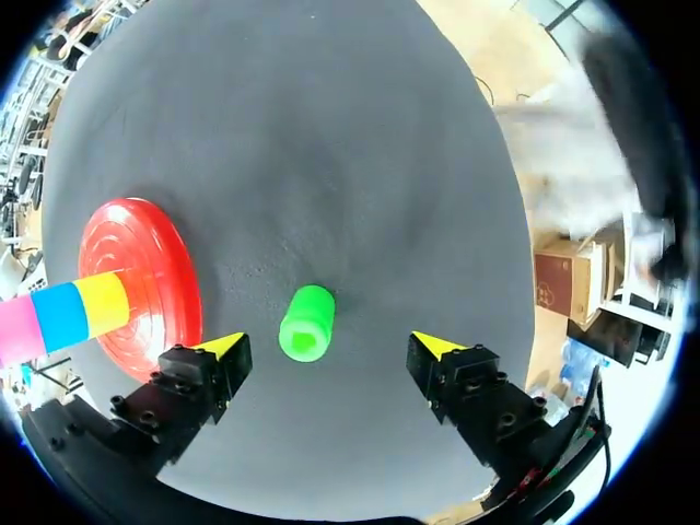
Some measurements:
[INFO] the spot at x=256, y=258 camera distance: 146 millimeters
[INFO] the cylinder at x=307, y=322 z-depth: 99 millimeters
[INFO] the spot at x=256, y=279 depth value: 147 millimeters
